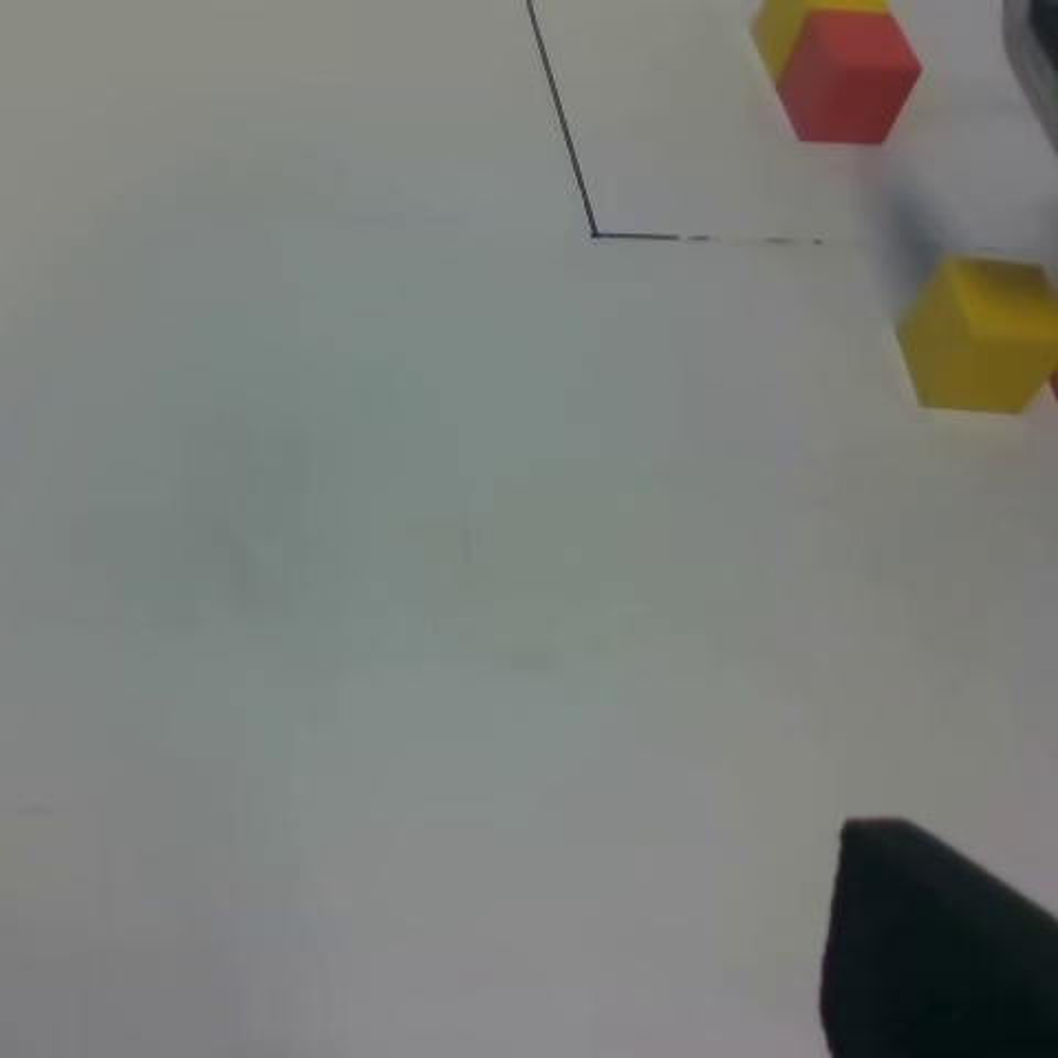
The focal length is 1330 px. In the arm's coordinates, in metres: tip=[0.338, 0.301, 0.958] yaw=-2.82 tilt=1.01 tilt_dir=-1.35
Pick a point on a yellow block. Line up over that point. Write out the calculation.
Yellow block: at (977, 336)
Spot straight below the gripper: below the picture
Gap right in the picture: about 0.249 m
Gap up in the picture: about 0.282 m
Picture right, in the arm's axes = (cos(yaw), sin(yaw)) = (cos(-2.82), sin(-2.82)) = (-0.949, -0.316)
Picture up, in the arm's axes = (-sin(yaw), cos(yaw)) = (0.316, -0.949)
Move = gap right * picture right + gap up * picture up = 0.249 * (-0.949, -0.316) + 0.282 * (0.316, -0.949) = (-0.147, -0.346) m
New position = tip + move = (0.338, 0.301) + (-0.147, -0.346) = (0.191, -0.045) m
Length of the move = sqrt((-0.147)^2 + (-0.346)^2) = 0.376 m
Lined up before the move (within 0.02 m)? 0.376 >= 0.02, so no
